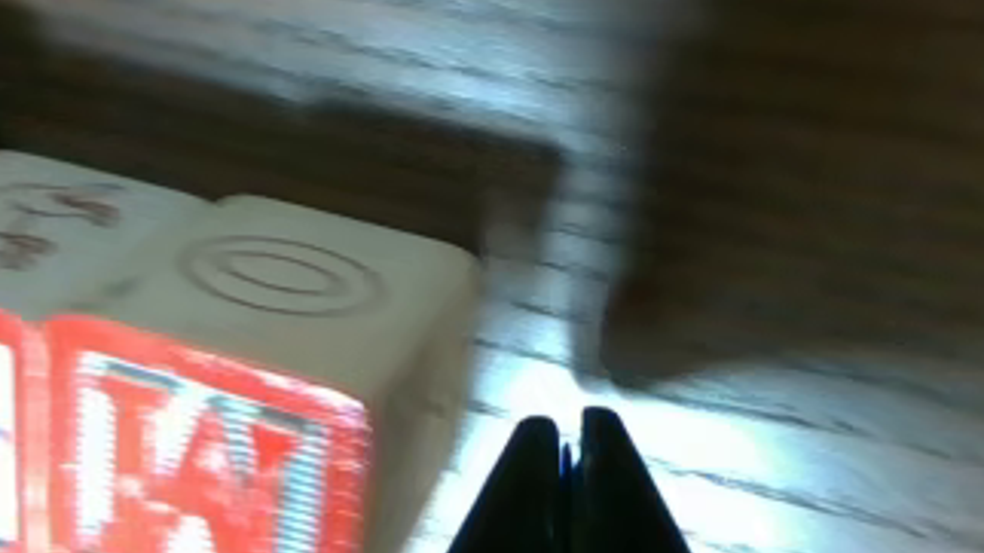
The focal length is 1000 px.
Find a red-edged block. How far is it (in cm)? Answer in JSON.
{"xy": [209, 447], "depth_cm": 8.3}
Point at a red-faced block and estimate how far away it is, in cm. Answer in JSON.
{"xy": [258, 401], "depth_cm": 8.1}
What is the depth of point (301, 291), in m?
0.092
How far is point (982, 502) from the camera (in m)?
0.100
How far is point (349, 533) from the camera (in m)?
0.082
